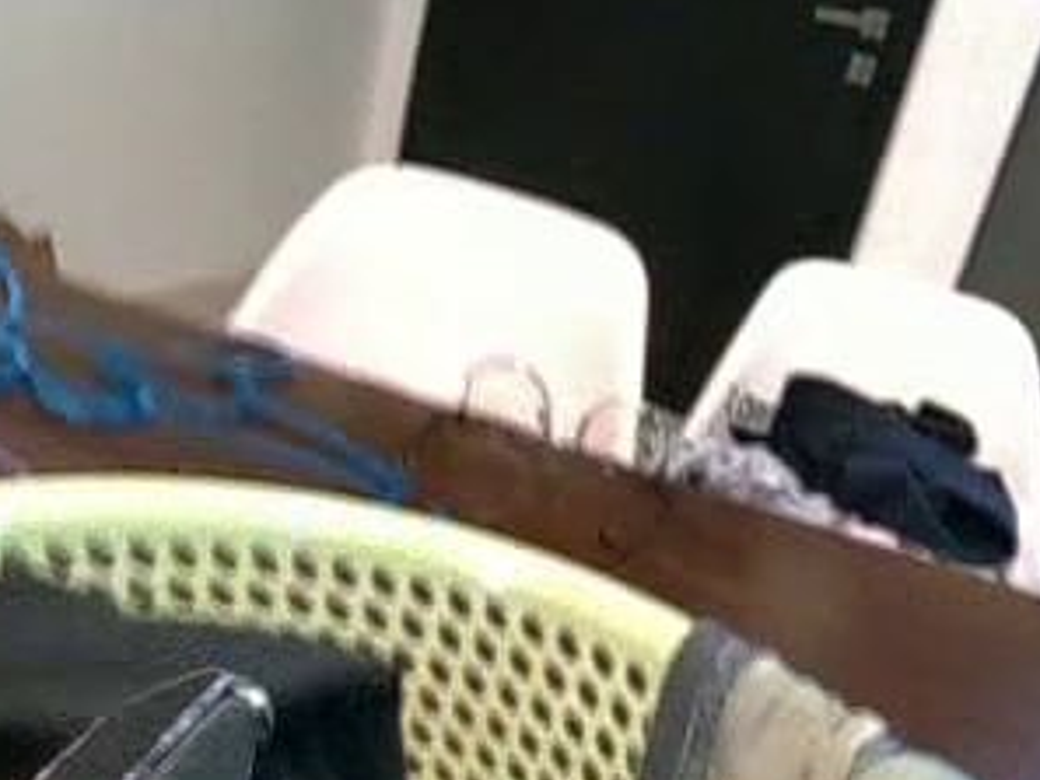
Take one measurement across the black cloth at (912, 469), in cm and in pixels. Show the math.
True span ≈ 20.6 cm
Opposite edges: (778, 402), (1016, 521)
Span in the image = √((1016 − 778)² + (521 − 402)²) = 266 px
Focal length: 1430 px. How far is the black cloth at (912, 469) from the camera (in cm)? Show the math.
Distance from the camera = focal length × true span ÷ span in the image = 1430 × 20.6 ÷ 266 = 110.7 cm
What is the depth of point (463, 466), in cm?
76.8
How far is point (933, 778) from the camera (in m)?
0.35
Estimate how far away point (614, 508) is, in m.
0.77
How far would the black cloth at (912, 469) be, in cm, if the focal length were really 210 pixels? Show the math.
Distance from the camera = focal length × true span ÷ span in the image = 210 × 20.6 ÷ 266 = 16.3 cm
